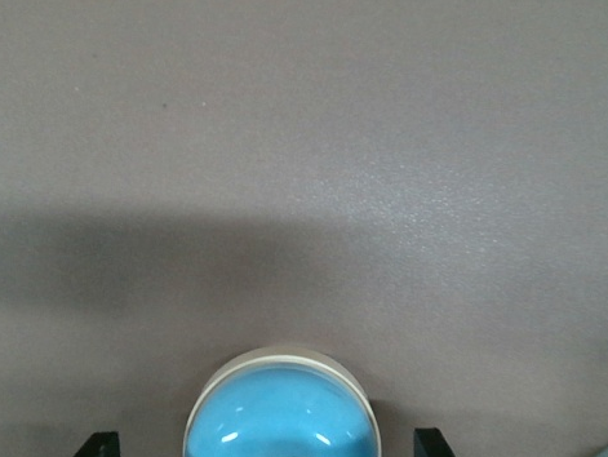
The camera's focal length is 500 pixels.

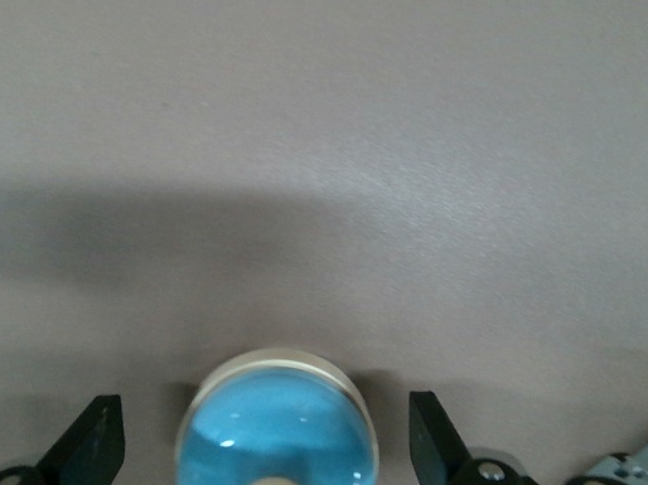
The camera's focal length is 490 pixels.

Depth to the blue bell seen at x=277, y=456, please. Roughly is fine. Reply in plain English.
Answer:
In camera coordinates, the blue bell seen at x=277, y=456 has a depth of 13 cm.
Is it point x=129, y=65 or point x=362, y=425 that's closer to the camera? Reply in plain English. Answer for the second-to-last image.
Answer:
Between point x=362, y=425 and point x=129, y=65, the nearer to the camera turns out to be point x=362, y=425.
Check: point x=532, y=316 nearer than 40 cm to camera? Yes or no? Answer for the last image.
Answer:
yes
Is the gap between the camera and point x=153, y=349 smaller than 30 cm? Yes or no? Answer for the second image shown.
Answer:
yes
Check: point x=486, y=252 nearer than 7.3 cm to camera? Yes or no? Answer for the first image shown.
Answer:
no
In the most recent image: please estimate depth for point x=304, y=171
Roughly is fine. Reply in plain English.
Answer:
Measured from the camera, point x=304, y=171 is 16 cm away.
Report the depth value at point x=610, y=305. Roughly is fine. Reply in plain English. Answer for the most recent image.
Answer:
The camera is separated from point x=610, y=305 by 17 cm.
